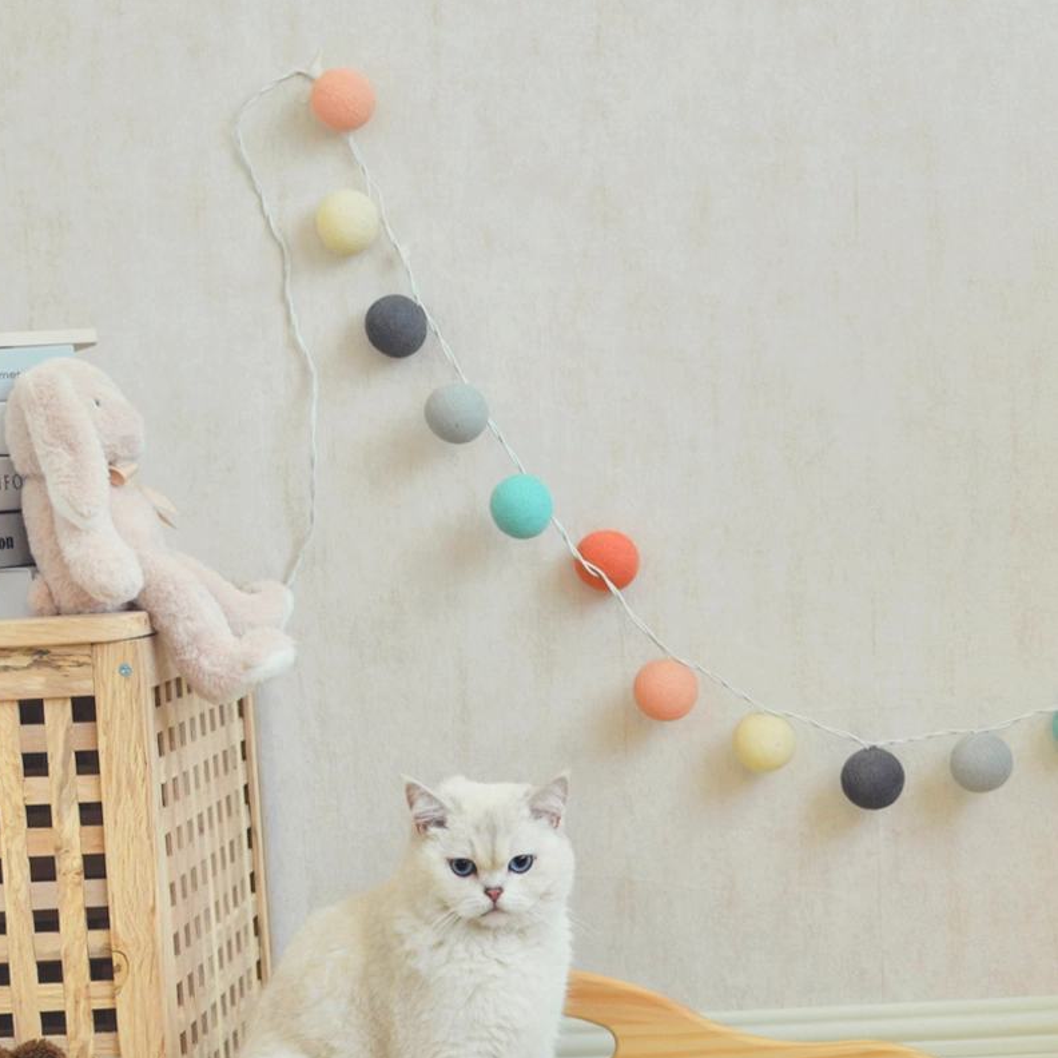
- What length does the pink plush bunny have? No need to be exact. Tell me briefly.
- At its longest, the pink plush bunny measures roughly 0.3 meters.
- With the gripper opened to 0.05 meters, will the pink plush bunny fit between the fingers?
- no
